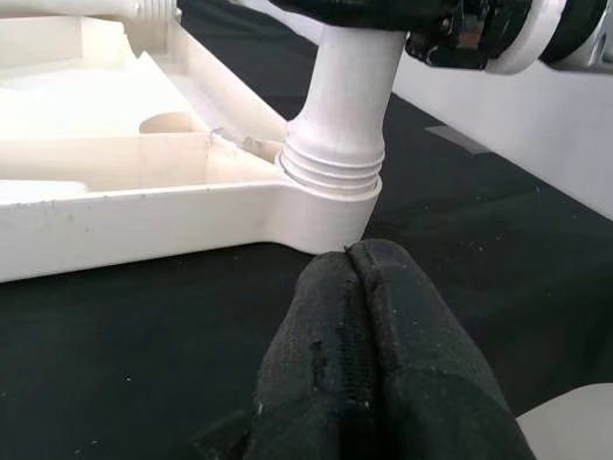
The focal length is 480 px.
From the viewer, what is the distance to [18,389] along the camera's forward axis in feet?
0.564

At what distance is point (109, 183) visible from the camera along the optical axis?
9.84 inches

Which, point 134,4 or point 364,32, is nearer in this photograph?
point 364,32

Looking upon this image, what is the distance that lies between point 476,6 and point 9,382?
0.224 meters

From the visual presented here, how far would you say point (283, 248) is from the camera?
26.3 cm

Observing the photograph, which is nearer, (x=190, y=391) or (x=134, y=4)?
(x=190, y=391)

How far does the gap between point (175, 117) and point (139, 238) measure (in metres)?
0.089

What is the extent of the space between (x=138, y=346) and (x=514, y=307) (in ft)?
0.672

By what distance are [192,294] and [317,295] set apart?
156 mm

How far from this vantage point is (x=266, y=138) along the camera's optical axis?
1.041ft

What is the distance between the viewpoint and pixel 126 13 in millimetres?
420

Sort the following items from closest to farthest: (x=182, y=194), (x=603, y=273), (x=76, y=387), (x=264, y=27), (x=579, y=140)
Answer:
(x=76, y=387), (x=182, y=194), (x=603, y=273), (x=579, y=140), (x=264, y=27)

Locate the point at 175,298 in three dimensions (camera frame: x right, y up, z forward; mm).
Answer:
(-59, -31, 219)

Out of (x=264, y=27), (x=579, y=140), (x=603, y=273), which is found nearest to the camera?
(x=603, y=273)

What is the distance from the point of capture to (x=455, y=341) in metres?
0.066

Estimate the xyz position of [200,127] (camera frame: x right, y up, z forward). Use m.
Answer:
(-0.061, 0.058, 0.275)

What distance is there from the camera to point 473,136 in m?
0.476

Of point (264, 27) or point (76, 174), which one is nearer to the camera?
point (76, 174)

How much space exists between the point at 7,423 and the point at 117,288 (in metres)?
0.067

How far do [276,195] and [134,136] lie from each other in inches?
3.24

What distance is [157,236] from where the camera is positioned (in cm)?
23.1

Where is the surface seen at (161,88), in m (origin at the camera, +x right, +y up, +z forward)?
(-0.098, 0.095, 0.321)

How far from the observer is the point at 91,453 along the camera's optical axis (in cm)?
16.1
